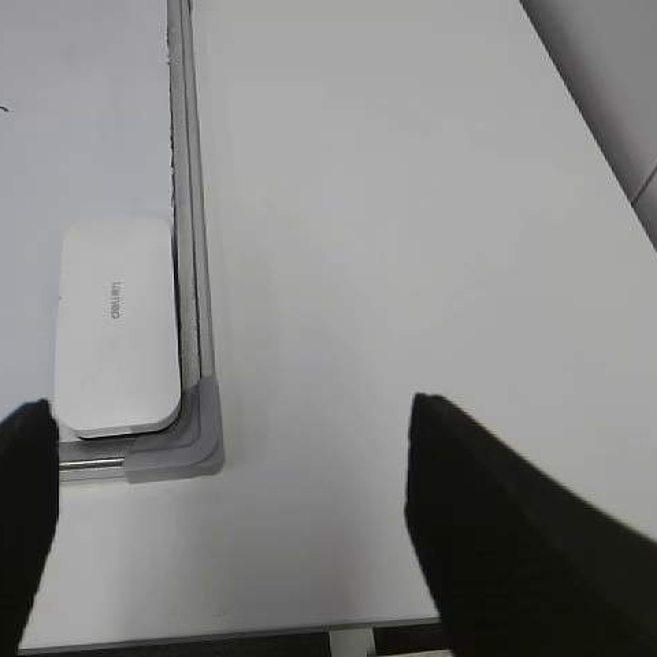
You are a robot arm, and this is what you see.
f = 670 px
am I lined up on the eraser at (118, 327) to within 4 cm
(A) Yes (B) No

(B) No

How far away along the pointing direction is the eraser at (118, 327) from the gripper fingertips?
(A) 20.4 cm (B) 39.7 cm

(A) 20.4 cm

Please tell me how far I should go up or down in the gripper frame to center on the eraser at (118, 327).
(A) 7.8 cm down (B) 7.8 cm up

(A) 7.8 cm down

